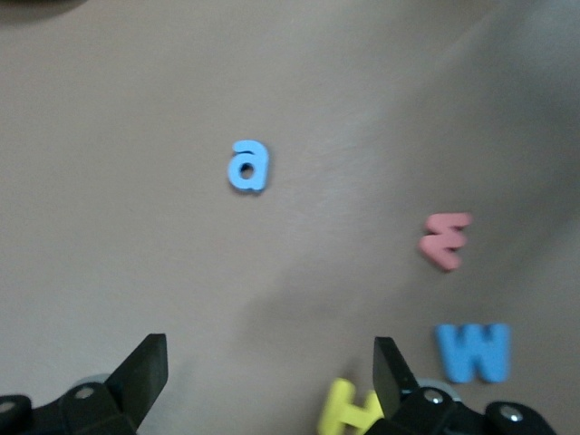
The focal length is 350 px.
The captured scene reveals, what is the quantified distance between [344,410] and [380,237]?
0.329ft

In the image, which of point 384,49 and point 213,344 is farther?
point 384,49

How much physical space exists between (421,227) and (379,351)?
0.345 feet

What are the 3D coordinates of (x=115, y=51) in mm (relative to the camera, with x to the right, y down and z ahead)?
(-129, -123, 252)

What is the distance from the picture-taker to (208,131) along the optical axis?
237 mm

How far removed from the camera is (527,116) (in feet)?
0.771

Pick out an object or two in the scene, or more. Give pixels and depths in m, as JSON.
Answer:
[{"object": "yellow letter", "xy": [349, 410], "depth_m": 0.190}]

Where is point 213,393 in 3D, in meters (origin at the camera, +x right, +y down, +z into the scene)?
(-0.046, 0.099, 0.200)

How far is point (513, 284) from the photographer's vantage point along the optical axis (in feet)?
0.692

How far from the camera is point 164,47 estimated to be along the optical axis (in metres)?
0.252

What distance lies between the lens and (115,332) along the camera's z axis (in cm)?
20.9

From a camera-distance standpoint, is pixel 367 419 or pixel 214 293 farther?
pixel 214 293

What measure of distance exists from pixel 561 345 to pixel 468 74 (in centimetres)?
18.2

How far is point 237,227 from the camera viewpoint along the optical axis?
0.727 ft

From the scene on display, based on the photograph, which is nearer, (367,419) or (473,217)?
(367,419)

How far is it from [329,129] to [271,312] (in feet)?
0.409

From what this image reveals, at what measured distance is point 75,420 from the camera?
91 mm

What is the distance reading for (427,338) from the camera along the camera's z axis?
0.205 metres
